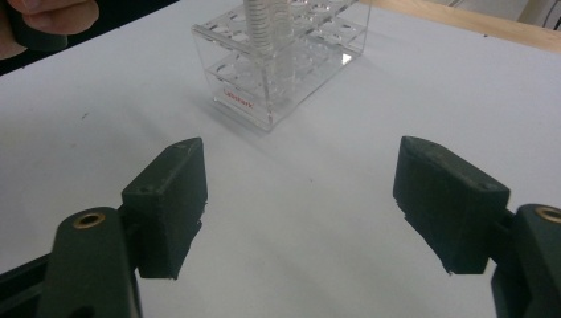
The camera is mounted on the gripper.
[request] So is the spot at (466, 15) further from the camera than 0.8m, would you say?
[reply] no
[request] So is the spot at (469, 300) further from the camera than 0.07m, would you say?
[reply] yes
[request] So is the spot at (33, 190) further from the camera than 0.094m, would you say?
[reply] yes
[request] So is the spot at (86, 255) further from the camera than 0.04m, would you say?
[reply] yes
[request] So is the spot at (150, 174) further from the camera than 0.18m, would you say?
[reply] no
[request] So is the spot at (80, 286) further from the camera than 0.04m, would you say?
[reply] yes
